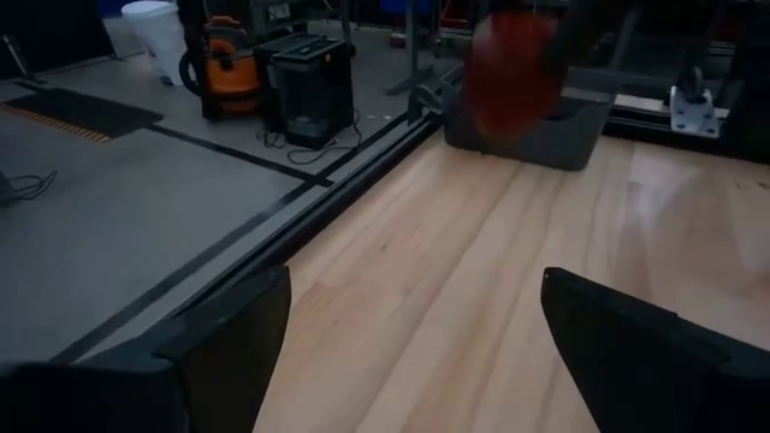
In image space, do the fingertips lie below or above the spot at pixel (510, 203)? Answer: below
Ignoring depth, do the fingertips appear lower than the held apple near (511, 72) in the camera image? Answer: yes
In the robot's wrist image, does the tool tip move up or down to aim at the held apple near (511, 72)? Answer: up
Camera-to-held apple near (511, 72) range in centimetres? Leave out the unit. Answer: 25.9
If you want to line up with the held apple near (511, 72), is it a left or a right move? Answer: right
